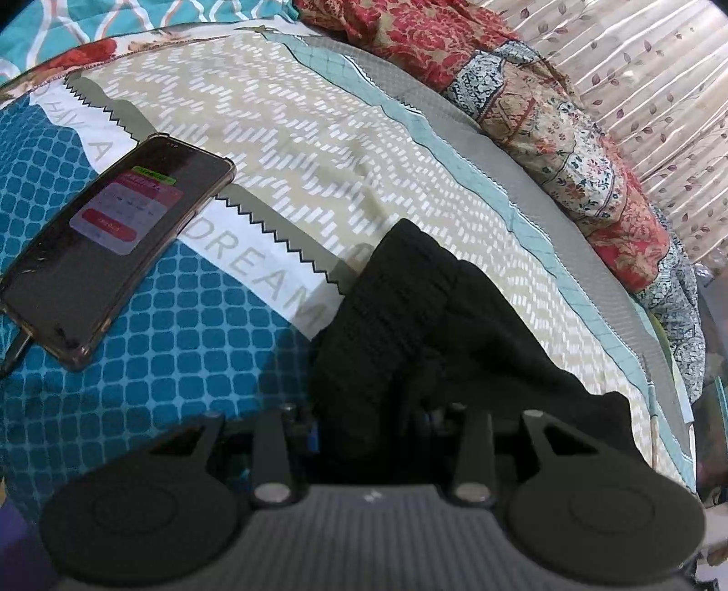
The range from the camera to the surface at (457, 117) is 50.1 centimetres.
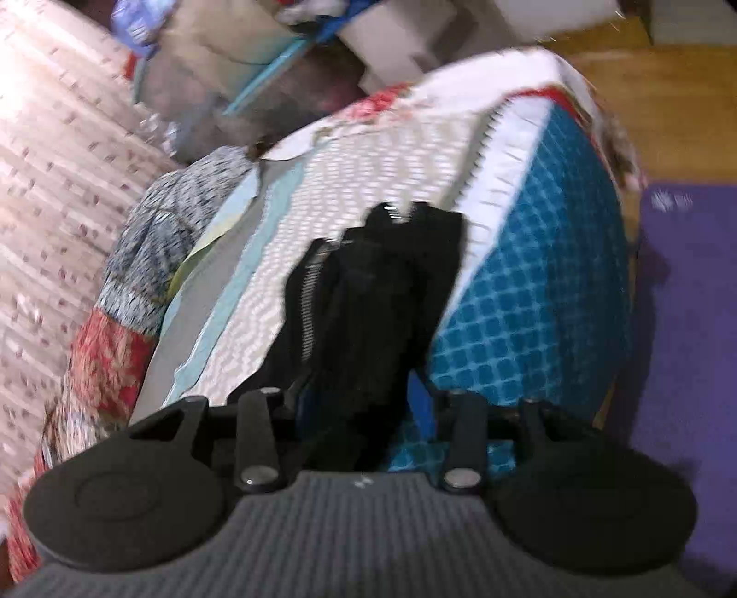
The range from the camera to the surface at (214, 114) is 80.5 centimetres.
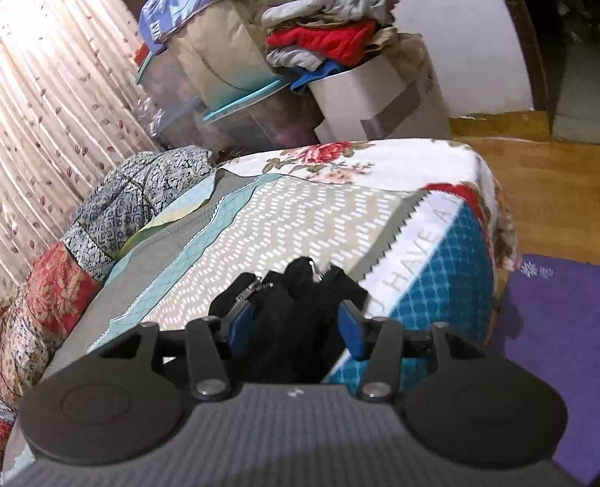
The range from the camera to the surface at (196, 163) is 72.9 centimetres.
